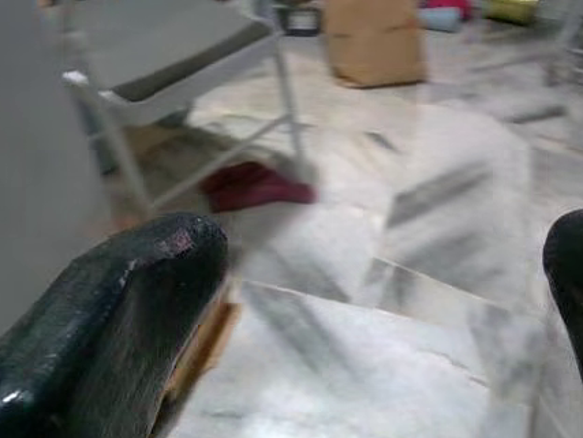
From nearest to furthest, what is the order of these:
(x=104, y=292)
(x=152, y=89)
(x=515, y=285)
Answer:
(x=104, y=292), (x=152, y=89), (x=515, y=285)

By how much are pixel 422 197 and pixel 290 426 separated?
61.2 centimetres

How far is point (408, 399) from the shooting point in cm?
89.8

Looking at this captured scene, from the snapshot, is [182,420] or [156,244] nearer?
[156,244]

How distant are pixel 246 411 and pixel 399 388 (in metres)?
0.253

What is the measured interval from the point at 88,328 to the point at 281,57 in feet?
3.561

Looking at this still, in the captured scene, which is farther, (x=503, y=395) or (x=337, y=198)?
(x=337, y=198)

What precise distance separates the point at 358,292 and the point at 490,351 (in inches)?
10.33

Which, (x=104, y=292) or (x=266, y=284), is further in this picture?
(x=266, y=284)

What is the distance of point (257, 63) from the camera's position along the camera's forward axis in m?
1.005

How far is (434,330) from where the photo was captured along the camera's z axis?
3.246ft

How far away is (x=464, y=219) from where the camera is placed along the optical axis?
3.923 feet

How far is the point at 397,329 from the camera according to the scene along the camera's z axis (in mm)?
994

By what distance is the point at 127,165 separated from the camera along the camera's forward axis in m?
0.904

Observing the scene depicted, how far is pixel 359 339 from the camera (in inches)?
38.65

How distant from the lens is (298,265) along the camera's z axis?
1.108 metres

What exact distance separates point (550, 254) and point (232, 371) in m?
0.893

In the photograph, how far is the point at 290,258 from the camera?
1123 millimetres

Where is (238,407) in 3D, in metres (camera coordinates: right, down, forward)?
(-0.084, 0.303, 0.898)

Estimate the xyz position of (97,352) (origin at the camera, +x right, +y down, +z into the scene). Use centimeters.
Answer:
(-2.2, 1.5, 6.4)

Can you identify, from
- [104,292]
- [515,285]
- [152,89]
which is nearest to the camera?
[104,292]

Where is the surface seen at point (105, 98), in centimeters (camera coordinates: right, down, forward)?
(-27.7, -18.0, 84.2)
